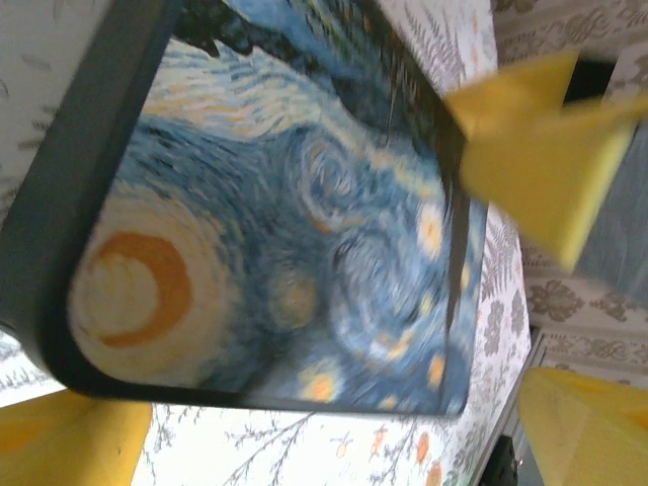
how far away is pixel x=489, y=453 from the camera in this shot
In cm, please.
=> 41.0
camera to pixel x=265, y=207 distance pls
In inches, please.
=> 3.5
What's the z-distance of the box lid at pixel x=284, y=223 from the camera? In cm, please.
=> 9.4
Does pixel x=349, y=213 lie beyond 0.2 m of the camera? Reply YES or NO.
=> NO
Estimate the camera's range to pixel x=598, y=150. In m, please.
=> 0.085
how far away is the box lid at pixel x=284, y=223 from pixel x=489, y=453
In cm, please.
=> 42.8
